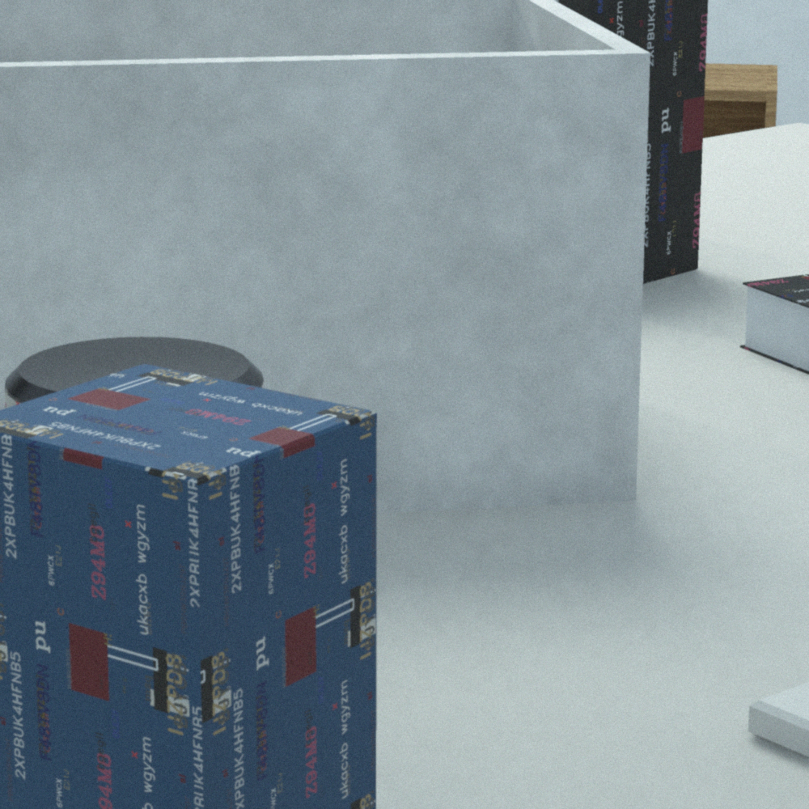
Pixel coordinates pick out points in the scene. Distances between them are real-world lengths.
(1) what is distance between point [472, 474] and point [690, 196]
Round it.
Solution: About 16 inches.
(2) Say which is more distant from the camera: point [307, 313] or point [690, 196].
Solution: That's point [690, 196].
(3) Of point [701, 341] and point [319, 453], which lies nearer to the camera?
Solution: Point [319, 453] is the nearer one.
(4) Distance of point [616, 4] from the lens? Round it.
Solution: Around 49 inches.
